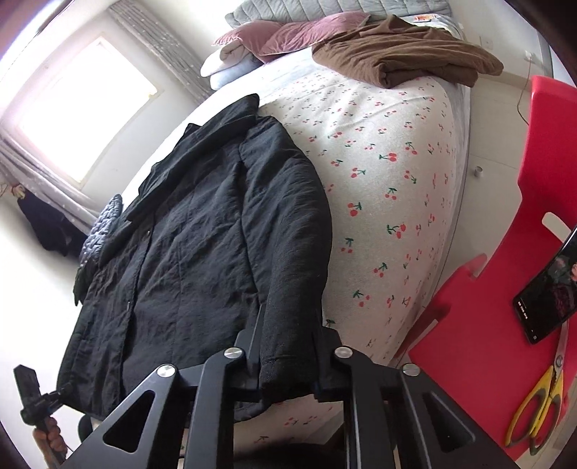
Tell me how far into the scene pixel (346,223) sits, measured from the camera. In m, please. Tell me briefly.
0.166 meters or so.
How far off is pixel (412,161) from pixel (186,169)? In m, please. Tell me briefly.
The distance is about 0.362 meters.
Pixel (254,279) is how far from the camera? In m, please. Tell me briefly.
About 0.154 meters.
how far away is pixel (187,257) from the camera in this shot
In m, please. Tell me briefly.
Somewhere near 0.221 meters.
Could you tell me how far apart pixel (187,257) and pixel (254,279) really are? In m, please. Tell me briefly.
Around 0.108 meters.
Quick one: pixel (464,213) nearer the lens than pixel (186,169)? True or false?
false
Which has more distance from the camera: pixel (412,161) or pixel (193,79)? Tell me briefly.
Pixel (193,79) is the farther one.
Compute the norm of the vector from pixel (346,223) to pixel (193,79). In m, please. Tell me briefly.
I'd say 2.703 meters.
